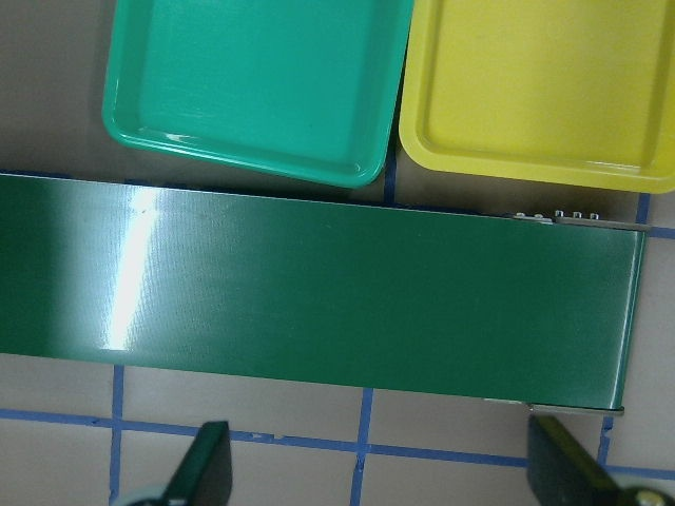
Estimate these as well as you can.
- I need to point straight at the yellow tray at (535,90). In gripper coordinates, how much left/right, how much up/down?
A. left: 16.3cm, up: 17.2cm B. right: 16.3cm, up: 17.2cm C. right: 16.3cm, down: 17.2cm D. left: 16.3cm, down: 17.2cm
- B
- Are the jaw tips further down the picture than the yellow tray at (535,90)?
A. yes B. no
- A
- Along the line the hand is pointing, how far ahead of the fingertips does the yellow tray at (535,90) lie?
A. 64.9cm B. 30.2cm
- B
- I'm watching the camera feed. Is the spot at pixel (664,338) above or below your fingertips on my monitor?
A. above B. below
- A
